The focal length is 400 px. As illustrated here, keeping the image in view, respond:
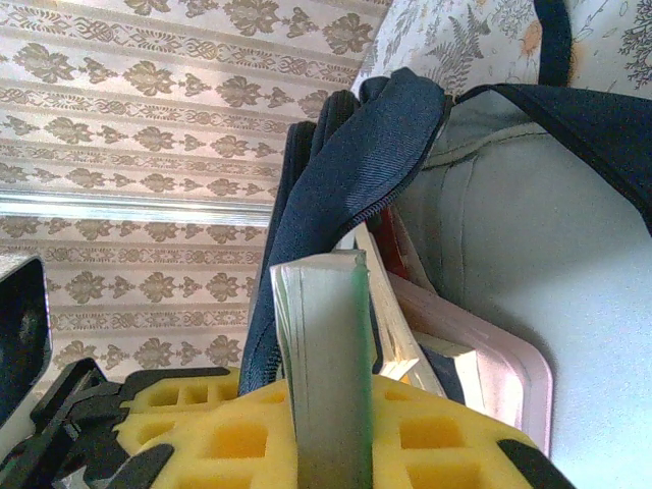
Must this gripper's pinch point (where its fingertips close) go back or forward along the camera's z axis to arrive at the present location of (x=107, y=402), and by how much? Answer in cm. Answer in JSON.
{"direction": "forward", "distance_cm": 5.0}

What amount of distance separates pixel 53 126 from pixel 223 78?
0.310m

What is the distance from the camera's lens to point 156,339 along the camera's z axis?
795mm

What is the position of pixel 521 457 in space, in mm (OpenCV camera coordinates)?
(28, 31, 58)

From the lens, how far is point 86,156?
0.739m

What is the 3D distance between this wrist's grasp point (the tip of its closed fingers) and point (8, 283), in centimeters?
10.3

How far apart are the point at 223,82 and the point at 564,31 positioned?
0.499 m

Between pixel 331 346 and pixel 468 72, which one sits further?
pixel 468 72

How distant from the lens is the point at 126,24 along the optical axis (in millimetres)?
520

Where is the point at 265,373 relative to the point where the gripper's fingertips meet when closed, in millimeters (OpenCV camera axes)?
(-22, 6, 36)

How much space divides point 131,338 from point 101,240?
0.738 ft

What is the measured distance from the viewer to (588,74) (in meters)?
0.242

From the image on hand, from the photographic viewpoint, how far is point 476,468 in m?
0.058

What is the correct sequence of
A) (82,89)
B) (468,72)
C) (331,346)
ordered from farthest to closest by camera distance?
(82,89)
(468,72)
(331,346)

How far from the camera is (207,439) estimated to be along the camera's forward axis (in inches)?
2.61

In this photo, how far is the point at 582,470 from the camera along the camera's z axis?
23.4 centimetres

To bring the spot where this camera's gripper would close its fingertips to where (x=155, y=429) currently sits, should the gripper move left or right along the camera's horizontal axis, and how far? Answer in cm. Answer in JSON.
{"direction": "left", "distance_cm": 5.7}

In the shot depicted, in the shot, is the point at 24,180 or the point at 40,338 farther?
the point at 24,180

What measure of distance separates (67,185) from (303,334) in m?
0.926

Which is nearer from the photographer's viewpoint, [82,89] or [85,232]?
[82,89]

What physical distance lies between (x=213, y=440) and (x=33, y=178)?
0.917 metres

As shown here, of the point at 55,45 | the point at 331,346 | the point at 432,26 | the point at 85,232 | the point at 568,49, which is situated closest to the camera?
the point at 331,346

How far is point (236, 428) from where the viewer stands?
71 millimetres

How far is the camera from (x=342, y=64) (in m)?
0.617

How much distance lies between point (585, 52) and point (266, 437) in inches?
11.31

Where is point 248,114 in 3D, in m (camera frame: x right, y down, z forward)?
(-0.141, -0.226, 0.692)

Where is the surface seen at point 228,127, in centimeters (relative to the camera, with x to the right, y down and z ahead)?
(-18.1, -21.0, 71.6)
